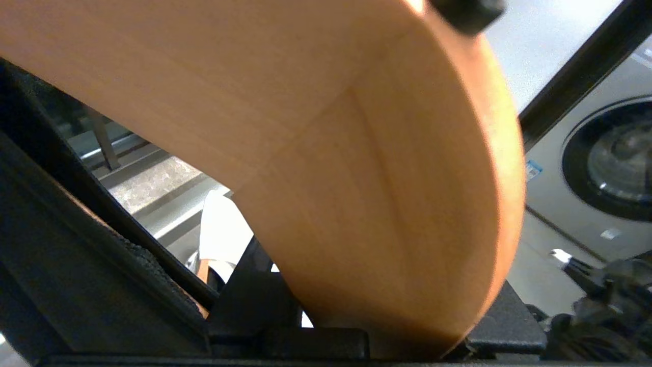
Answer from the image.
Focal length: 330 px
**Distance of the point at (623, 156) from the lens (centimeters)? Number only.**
110.6

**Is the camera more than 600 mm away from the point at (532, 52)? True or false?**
true

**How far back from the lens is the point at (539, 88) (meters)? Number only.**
1.125

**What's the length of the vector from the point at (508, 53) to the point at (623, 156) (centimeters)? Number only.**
51.0

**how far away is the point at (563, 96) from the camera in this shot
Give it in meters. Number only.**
1.082

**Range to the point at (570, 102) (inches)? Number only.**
42.4

